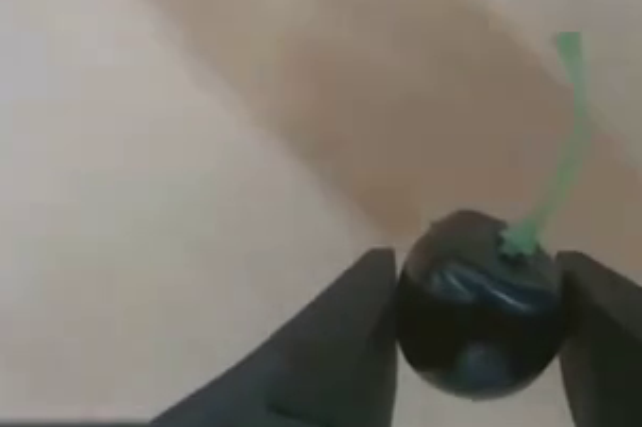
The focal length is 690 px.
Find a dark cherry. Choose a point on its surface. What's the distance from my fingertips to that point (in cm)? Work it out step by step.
Where the fingertips would meet: at (485, 292), depth ≈ 10.9 cm
Dark cherry: at (479, 296), depth ≈ 9.2 cm
Ahead = object depth - fingertip depth = 9.2 - 10.9 = -1.7 cm
Right of the fingertips ≈ -0.2 cm
Down from the fingertips ≈ -0.2 cm
Total distance = √(ahead² + right² + down²) = √((-1.7)² + (-0.2)² + (-0.2)²) = 1.7 cm
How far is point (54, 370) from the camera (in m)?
0.164
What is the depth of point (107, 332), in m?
0.160
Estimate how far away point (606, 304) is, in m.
0.086
